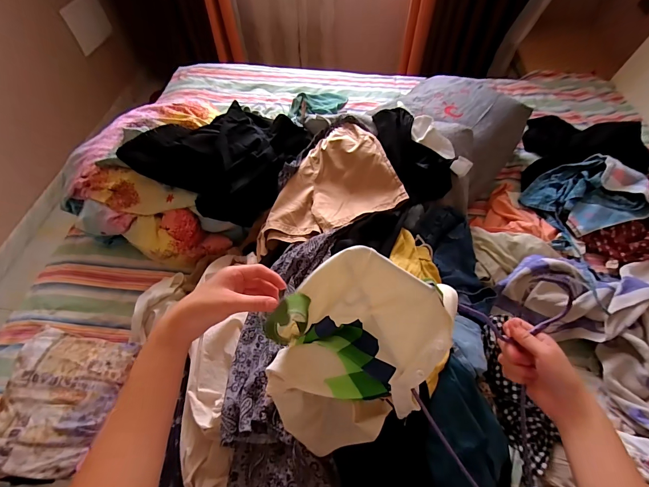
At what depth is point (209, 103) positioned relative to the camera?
1.237 m

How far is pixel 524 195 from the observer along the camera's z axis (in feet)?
3.539

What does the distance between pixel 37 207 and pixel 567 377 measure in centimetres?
221.9

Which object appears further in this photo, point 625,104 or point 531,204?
point 625,104

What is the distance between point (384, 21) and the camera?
197.3cm

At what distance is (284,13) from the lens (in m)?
2.020

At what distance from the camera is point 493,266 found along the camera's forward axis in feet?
2.860

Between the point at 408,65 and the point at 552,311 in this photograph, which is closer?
the point at 552,311

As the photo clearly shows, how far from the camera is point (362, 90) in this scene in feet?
4.848

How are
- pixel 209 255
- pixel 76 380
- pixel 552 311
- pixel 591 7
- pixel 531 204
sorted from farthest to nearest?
pixel 591 7 > pixel 531 204 > pixel 209 255 > pixel 552 311 > pixel 76 380

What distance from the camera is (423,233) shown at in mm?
817

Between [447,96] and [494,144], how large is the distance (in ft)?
0.797

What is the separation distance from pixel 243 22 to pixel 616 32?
201.0 cm

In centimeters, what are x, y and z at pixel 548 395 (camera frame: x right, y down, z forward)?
(26.1, 17.7, 37.3)

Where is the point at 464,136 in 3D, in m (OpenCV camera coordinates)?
(0.385, -0.293, 0.886)

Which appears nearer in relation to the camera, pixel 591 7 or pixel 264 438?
pixel 264 438

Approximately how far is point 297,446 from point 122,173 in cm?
84.8

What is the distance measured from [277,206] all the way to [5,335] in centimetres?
84.1

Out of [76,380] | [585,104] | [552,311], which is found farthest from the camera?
[585,104]

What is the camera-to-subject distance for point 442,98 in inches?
44.43

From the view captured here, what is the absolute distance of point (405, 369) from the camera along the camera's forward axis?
418 millimetres

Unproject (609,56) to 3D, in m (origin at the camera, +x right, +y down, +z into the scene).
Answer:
(1.416, -0.929, 1.605)

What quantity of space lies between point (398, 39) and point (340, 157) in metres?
1.592
